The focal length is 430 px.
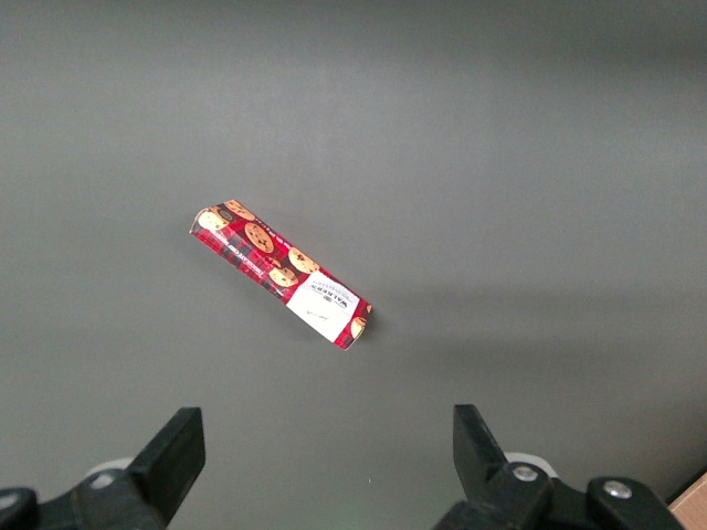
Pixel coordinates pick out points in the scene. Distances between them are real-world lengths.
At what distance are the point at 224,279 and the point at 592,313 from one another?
1.636ft

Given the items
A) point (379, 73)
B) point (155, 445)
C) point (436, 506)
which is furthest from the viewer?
point (436, 506)

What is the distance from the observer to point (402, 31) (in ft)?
1.654

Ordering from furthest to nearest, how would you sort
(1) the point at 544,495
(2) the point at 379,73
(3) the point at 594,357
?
(3) the point at 594,357, (2) the point at 379,73, (1) the point at 544,495

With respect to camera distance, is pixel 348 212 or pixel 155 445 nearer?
pixel 155 445

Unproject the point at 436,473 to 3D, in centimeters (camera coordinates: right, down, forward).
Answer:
(12.2, 30.8, 64.9)

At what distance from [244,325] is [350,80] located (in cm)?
34.5

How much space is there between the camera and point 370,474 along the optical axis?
0.640 m

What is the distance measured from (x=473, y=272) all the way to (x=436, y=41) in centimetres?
28.7

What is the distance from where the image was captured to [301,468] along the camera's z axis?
0.637m

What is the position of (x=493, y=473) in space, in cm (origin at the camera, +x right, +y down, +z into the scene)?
(3.3, 4.9, 10.3)

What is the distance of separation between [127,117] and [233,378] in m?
0.366

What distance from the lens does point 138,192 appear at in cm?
54.5

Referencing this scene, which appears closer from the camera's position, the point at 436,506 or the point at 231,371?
the point at 231,371

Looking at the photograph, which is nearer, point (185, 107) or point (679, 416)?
point (185, 107)

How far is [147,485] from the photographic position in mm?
103

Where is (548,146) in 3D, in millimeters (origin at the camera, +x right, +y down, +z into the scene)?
(239, -155, 532)

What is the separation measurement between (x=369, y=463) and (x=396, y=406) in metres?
0.101

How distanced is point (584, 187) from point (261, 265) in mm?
418

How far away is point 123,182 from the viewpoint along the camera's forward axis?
54.2 centimetres

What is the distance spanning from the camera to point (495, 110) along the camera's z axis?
0.523 meters

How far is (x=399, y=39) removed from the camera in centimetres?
50.6

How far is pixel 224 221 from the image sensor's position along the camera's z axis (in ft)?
1.652
